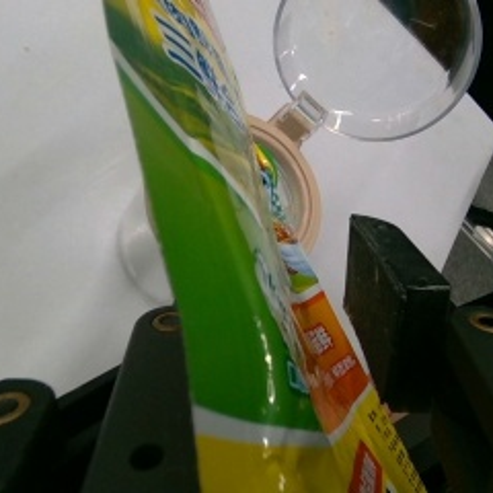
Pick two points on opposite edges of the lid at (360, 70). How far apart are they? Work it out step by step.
Actual span ≈ 7.7 cm
Opposite edges: (278, 70), (475, 70)
Span in the image = 475 - 278 = 197 px
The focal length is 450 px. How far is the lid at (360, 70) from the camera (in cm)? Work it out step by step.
Depth = focal length × actual span / span in the image = 450 × 7.7 / 197 = 17.6 cm
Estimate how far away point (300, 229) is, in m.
0.207
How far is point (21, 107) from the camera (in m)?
0.252
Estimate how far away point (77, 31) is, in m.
0.279
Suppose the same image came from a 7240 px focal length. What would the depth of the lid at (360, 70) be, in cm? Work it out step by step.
Depth = focal length × actual span / span in the image = 7240 × 7.7 / 197 = 283.0 cm
